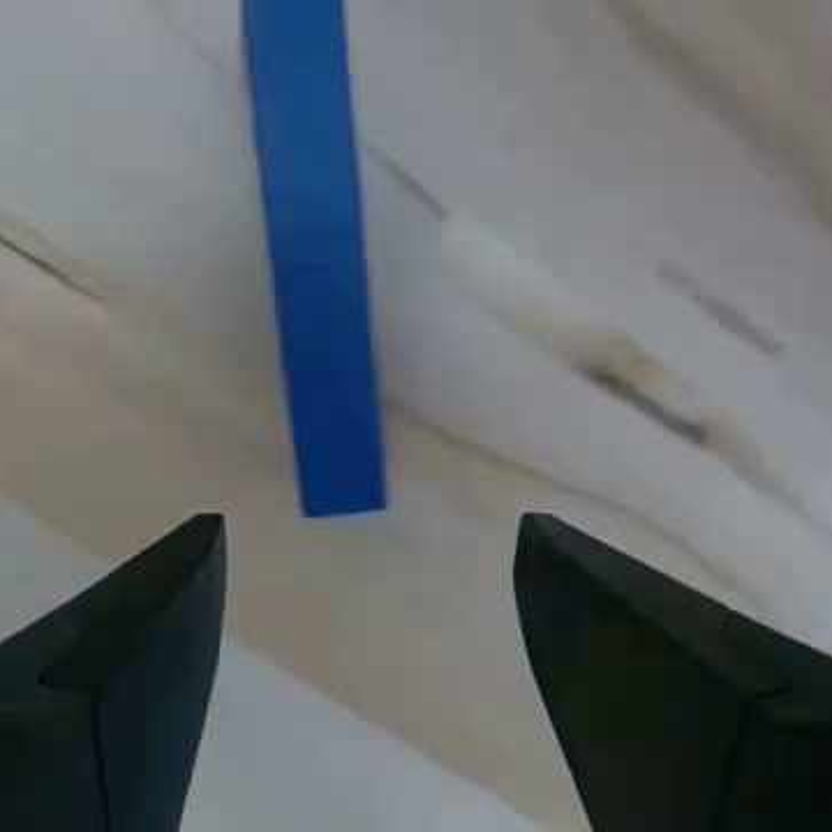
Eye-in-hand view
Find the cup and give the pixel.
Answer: not in the image
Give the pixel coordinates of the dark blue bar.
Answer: 313,255
